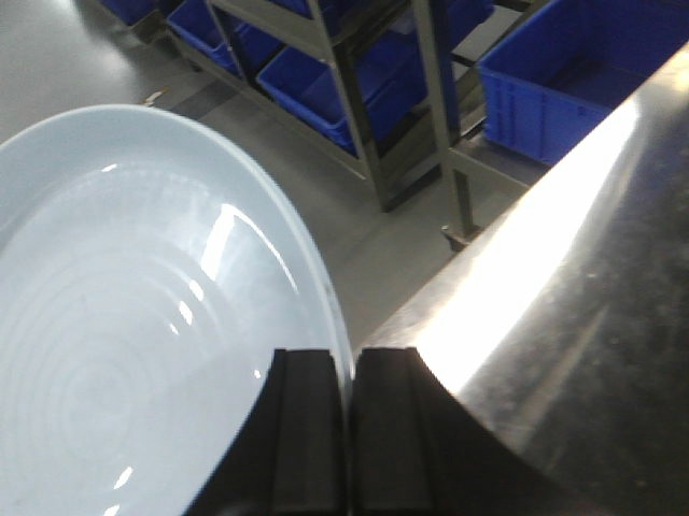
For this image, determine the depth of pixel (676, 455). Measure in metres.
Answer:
approx. 0.241 m
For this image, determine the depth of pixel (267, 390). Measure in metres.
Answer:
approx. 0.099 m
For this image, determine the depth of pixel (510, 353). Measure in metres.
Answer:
approx. 0.285 m
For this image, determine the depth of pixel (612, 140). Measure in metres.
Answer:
approx. 0.365 m
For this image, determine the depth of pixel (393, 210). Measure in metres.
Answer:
approx. 1.643 m
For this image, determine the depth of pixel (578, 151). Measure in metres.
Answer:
approx. 0.371 m
